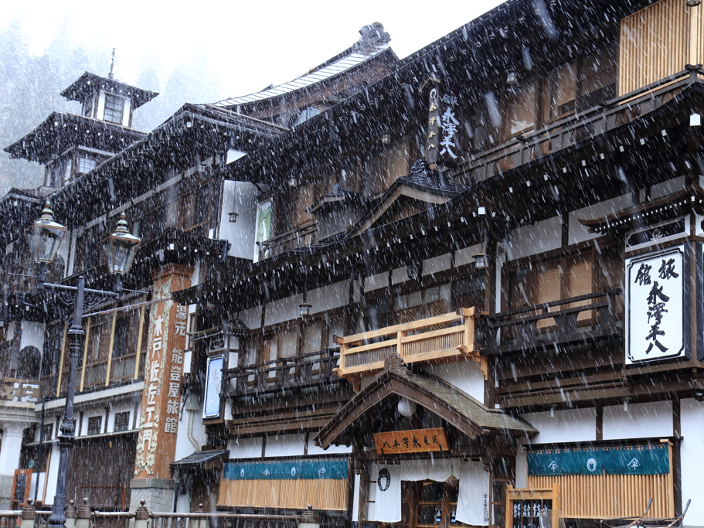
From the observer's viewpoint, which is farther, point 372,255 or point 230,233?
point 230,233

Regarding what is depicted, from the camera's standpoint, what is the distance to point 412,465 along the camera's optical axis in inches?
673

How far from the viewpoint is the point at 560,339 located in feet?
46.3

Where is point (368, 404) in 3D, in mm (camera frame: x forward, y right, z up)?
(16926, 317, -2748)

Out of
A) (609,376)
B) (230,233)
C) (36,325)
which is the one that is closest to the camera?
(609,376)

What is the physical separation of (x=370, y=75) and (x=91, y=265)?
13011mm

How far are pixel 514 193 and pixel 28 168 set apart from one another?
67.5 meters

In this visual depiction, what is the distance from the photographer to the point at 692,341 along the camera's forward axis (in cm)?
1214

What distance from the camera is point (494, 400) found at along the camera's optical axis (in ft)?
51.3

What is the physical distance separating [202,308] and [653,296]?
14.7 meters

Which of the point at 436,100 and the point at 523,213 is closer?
the point at 523,213

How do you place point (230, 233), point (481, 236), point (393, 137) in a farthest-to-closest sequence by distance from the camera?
point (230, 233) → point (393, 137) → point (481, 236)

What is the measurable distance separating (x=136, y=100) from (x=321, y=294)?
81.6ft

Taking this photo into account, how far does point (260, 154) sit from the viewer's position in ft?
80.2

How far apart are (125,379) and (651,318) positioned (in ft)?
62.1

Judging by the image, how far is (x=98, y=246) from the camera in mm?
33183

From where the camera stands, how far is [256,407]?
71.9ft

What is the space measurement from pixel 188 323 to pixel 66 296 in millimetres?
9525

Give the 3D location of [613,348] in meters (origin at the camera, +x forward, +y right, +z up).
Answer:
(13.62, 4.11, -1.32)

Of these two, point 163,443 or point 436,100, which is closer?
point 436,100

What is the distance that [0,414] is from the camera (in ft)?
105

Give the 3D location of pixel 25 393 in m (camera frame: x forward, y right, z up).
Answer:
(32.62, -12.36, -4.91)

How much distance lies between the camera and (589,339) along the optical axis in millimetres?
13774
